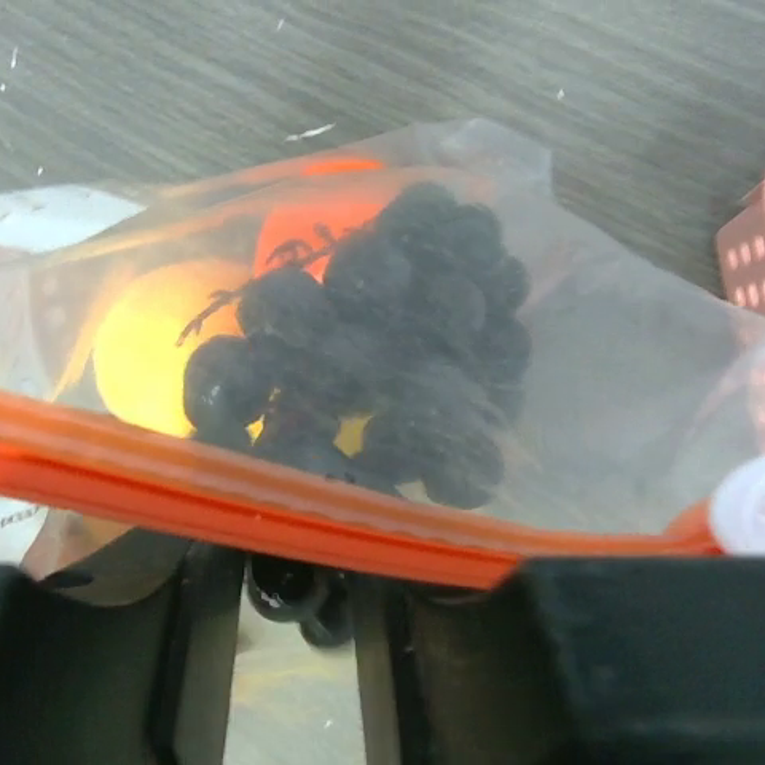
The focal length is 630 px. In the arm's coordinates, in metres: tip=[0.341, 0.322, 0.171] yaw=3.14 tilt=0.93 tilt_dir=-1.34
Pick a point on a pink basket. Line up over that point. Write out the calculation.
Pink basket: pixel (753, 274)
Where the gripper would land: (294, 464)
Gap right in the image ~ 0.132 m
Gap up in the image ~ 0.058 m
Image right, in the arm's axes = (cos(yaw), sin(yaw)) = (cos(3.14), sin(3.14)) = (-1.000, 0.002)
Image up, in the arm's axes = (-sin(yaw), cos(yaw)) = (-0.002, -1.000)
Move = gap right * image right + gap up * image up = 0.132 * (-1.000, 0.002) + 0.058 * (-0.002, -1.000) = (-0.132, -0.058) m
Target = tip + move = (0.341, 0.322) + (-0.132, -0.058) = (0.209, 0.264) m
Length of the move = sqrt((-0.132)**2 + (-0.058)**2) = 0.144 m
Lined up to begin with (within 0.02 m)? 0.144 >= 0.02, so no
